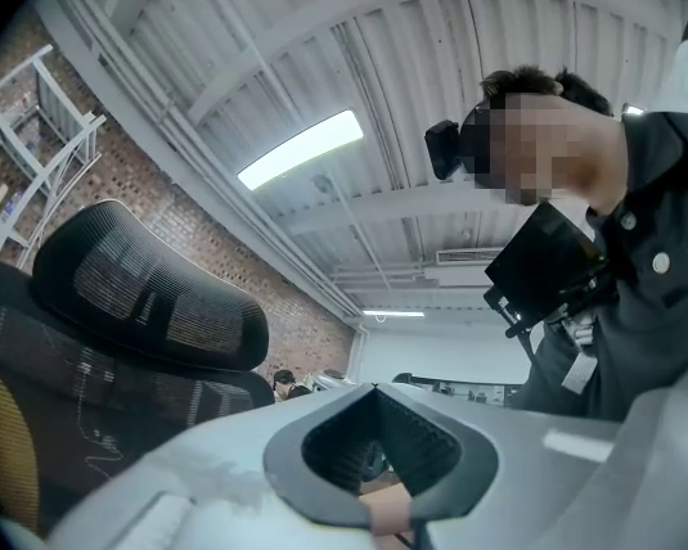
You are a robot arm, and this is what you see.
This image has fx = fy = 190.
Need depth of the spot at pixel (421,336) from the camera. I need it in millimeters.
3702mm
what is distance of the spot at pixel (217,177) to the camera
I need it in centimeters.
178.7cm
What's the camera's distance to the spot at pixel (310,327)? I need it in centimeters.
350.2cm
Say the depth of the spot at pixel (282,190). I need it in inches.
90.8in
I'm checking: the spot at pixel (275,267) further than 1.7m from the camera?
Yes
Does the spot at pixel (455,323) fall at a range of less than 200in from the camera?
Yes
